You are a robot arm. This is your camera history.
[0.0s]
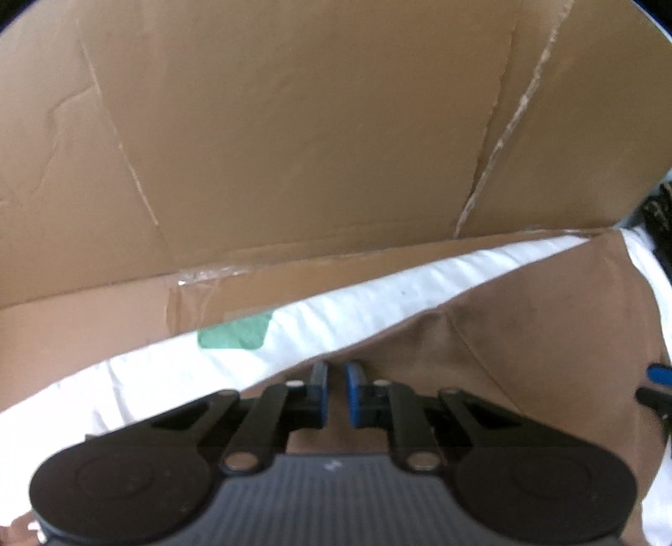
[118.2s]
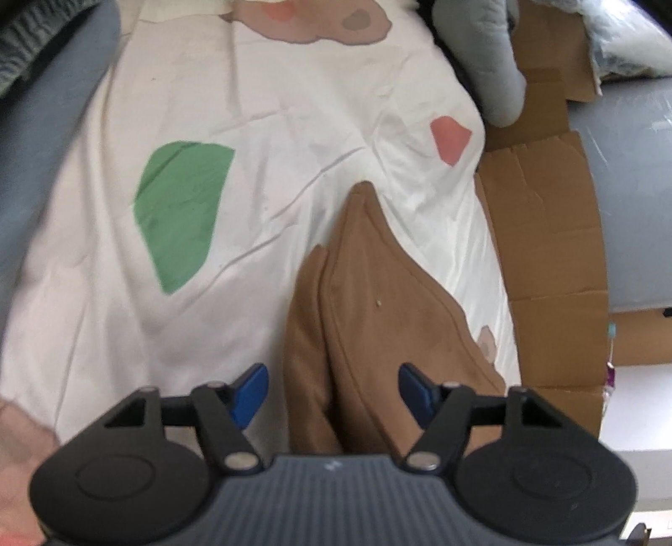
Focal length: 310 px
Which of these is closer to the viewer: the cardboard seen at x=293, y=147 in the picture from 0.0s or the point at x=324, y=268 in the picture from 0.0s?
the cardboard seen at x=293, y=147 in the picture from 0.0s

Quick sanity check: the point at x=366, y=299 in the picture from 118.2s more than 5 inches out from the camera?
Yep

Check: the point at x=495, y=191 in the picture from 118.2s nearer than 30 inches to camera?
Yep

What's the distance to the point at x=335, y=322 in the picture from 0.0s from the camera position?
6.7 inches.

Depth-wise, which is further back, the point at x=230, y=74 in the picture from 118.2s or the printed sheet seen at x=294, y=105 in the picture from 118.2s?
The farther one is the printed sheet seen at x=294, y=105 in the picture from 118.2s.

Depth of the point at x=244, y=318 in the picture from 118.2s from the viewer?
6.4 inches, roughly.

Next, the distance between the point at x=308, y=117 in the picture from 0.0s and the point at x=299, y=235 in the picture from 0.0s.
~3.2 inches

